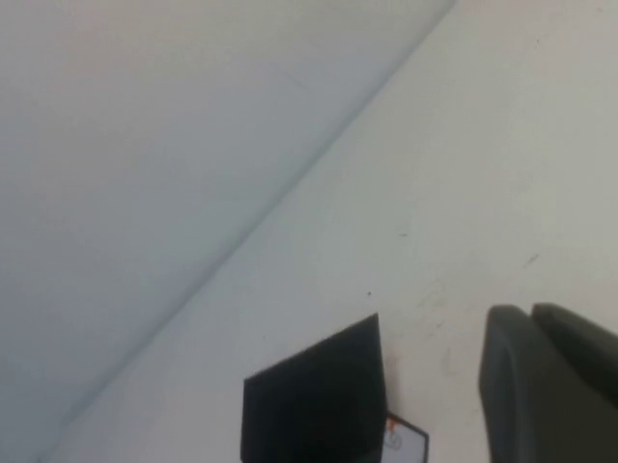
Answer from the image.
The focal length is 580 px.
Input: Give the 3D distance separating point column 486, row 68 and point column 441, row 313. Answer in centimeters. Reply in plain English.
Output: Approximately 28.4cm.
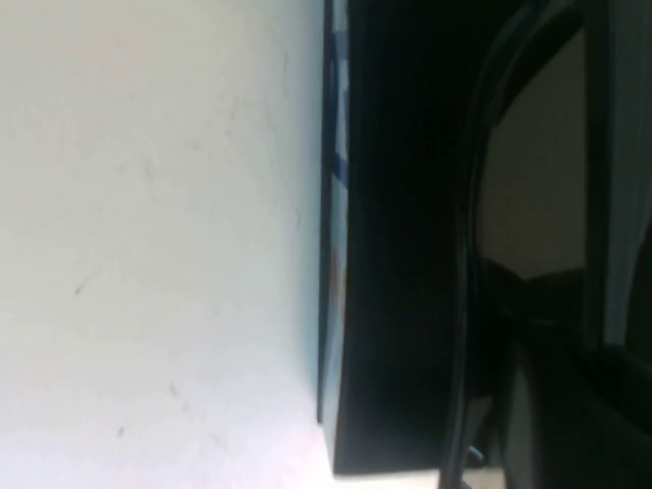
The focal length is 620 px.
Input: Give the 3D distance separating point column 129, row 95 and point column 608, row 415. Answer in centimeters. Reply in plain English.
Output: Approximately 15.1cm.
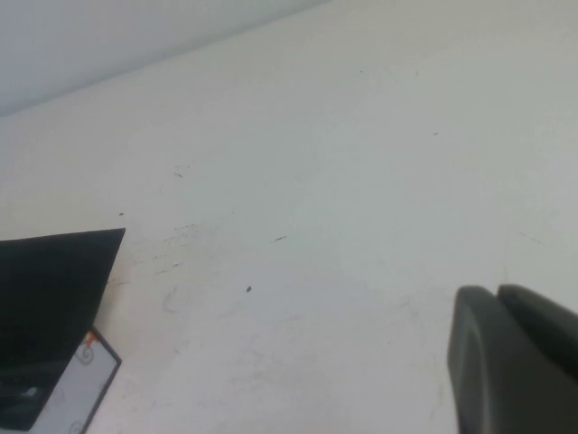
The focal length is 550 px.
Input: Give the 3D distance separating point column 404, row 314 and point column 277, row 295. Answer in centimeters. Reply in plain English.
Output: Approximately 8.7cm.
